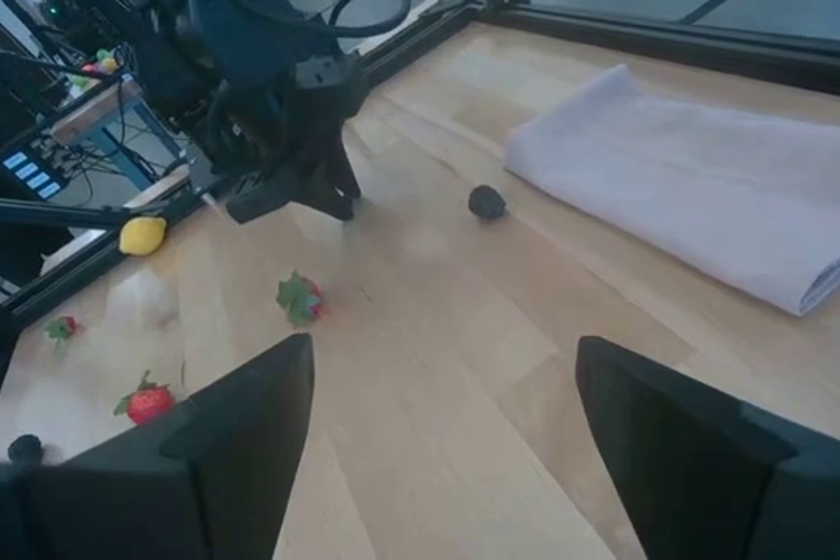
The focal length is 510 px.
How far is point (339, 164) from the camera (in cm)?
45.8
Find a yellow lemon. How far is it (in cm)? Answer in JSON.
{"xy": [143, 232], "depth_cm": 60.8}
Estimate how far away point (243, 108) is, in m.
0.371
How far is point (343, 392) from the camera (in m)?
0.332
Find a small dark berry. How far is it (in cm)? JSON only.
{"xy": [486, 196], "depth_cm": 37.9}
